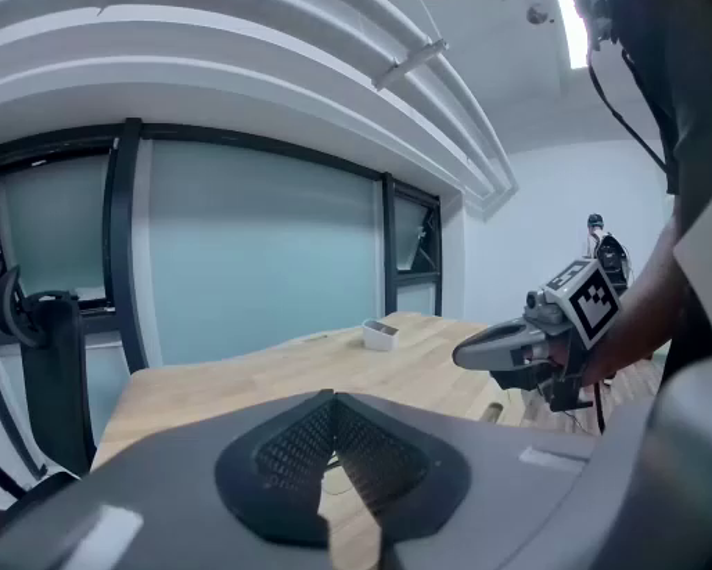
Q1. From where this photo was taken, how far away is the point at (x=291, y=119)? Roughly is fine. Answer in a sentence.
A1. The point at (x=291, y=119) appears at a camera distance of 93 centimetres.

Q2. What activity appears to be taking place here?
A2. Someone seems to be using hand-held grippers at a table, perhaps to record a demonstration, though the exact task isn't clear.

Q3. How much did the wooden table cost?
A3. I can't tell the table's price from a photo.

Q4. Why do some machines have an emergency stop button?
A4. It lets someone halt the machine quickly if something dangerous happens.

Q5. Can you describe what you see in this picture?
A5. From behind a gripper with dark textured fingers, I see a light wooden table with a small white container on it, frosted windows behind it, an arm with a second gripper carrying a black-and-white marker on the right, and a person in the background.

Q6. Does the box seen at (x=381, y=334) lie farther from the camera than the point at (x=455, y=162)? Answer yes or no.
A6. No.

Q7. camera to the point at (x=459, y=388) distance pls
Roughly is fine. Answer in a sentence.
A7. The z-distance from the camera to the point at (x=459, y=388) is 48 centimetres.

